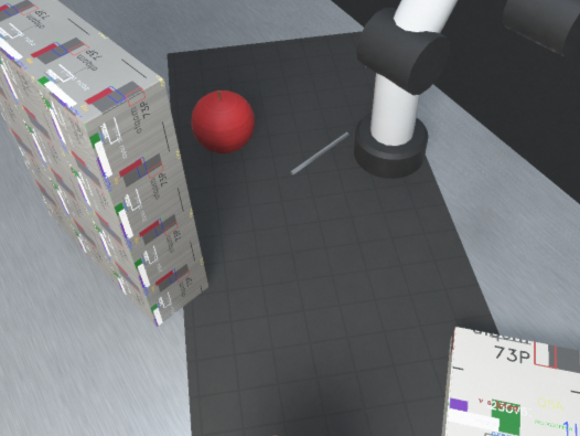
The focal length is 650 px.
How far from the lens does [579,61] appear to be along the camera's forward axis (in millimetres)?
2249

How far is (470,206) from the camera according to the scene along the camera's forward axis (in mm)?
632

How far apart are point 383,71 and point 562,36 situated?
0.148 metres

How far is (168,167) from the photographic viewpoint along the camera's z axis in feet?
1.466

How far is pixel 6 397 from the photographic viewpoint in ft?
1.698

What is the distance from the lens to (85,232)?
0.552m

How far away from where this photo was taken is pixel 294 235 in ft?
2.010

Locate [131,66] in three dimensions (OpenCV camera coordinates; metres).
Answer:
(-0.099, -0.094, 0.405)

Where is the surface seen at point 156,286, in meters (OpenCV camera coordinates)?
(-0.107, 0.055, 0.518)

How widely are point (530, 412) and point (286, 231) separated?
0.863 ft

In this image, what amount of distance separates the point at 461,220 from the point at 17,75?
40.7 cm

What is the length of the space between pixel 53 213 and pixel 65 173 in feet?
0.489

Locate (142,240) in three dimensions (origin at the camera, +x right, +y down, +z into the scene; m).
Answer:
(-0.107, 0.016, 0.472)

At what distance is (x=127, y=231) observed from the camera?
454 mm

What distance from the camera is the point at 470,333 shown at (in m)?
0.518

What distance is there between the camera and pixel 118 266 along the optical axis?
529 millimetres
